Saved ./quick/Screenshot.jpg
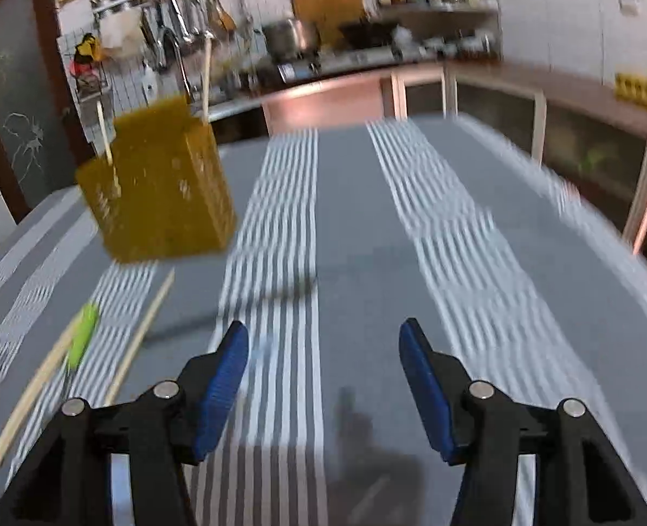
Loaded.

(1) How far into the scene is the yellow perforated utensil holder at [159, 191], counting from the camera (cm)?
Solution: 29.4 cm
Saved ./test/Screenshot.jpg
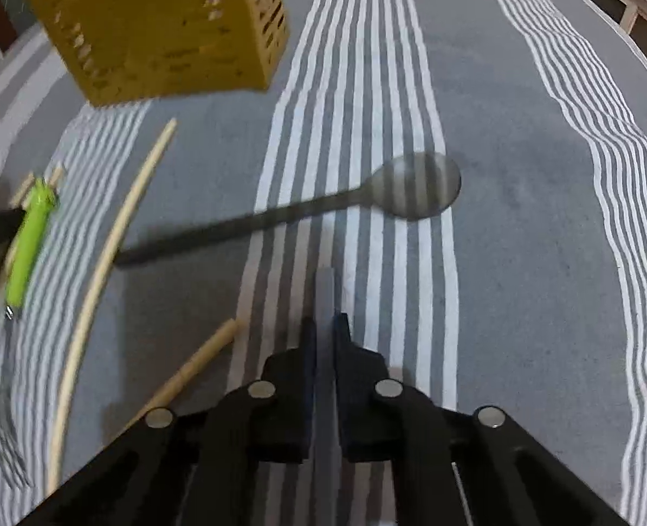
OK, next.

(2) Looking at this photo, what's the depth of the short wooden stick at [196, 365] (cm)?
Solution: 11.9 cm
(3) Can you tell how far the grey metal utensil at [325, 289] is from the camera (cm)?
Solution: 12.9 cm
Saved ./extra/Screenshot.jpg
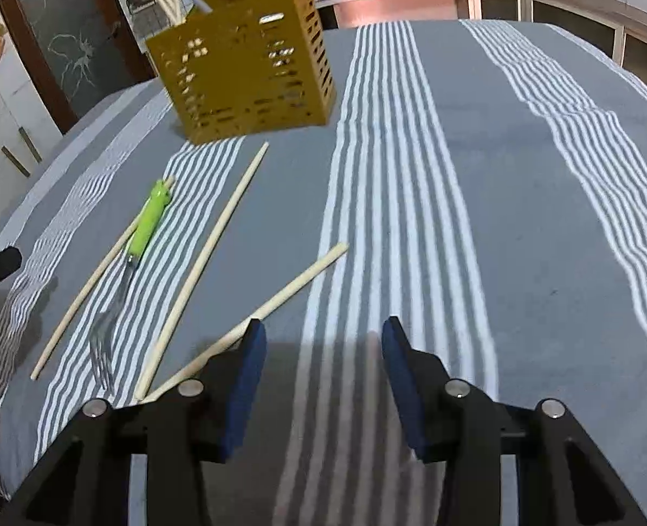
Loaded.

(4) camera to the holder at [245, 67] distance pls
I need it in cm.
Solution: 24.3 cm
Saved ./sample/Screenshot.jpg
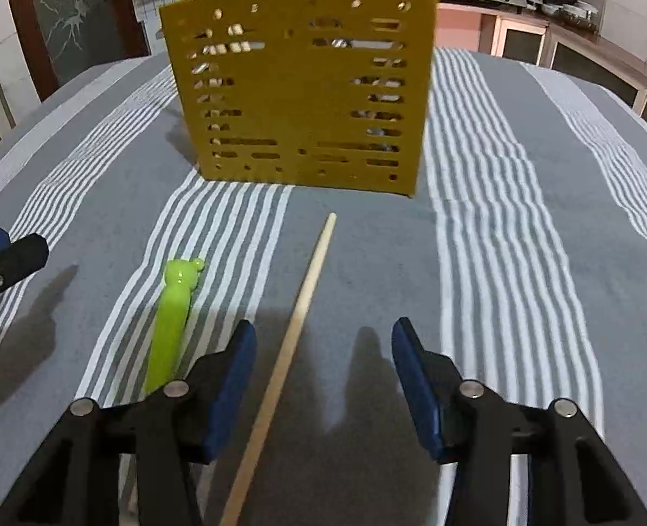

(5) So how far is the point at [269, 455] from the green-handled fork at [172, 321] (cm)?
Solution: 7.7 cm
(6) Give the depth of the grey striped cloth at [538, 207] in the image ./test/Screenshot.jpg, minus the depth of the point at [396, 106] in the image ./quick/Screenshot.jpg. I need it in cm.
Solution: -119.5 cm
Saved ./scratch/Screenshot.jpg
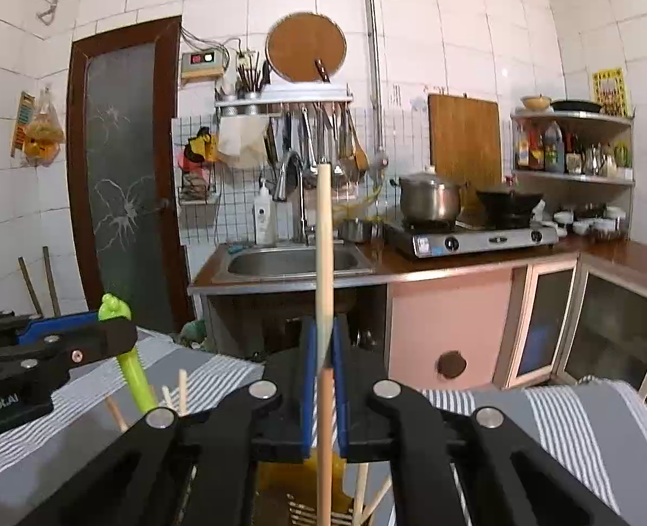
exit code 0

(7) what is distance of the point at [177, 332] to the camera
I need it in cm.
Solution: 159.9 cm
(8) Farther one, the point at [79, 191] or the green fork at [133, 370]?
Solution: The point at [79, 191]
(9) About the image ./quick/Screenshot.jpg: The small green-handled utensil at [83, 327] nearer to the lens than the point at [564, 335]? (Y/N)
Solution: N
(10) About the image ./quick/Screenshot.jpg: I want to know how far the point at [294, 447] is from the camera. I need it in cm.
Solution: 17.9 cm
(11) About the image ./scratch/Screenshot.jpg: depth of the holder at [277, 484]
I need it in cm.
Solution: 19.3 cm
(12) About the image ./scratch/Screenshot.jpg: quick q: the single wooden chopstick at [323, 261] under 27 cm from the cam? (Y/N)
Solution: Y
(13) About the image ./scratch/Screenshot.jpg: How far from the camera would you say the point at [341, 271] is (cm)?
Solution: 104.3 cm
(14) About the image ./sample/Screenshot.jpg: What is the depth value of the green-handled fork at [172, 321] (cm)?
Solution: 14.9 cm
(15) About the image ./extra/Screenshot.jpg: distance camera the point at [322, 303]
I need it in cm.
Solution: 16.5 cm
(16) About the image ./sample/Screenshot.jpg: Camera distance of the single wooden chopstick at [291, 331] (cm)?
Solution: 14.7 cm
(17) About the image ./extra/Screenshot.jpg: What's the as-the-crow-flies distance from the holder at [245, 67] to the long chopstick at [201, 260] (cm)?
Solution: 17.1 cm
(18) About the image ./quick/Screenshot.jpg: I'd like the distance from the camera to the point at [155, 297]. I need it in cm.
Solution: 30.5 cm
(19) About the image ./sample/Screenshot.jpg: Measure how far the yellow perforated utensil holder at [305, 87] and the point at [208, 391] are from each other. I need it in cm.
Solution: 15.4 cm
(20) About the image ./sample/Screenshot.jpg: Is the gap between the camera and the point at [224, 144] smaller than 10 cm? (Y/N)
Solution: N
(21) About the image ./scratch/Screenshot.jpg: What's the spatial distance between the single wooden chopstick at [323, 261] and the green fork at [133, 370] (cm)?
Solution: 11.5 cm
